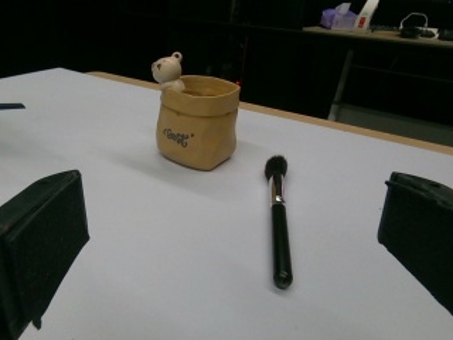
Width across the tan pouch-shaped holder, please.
about 7.5 cm
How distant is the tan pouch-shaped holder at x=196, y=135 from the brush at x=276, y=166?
about 8.1 cm
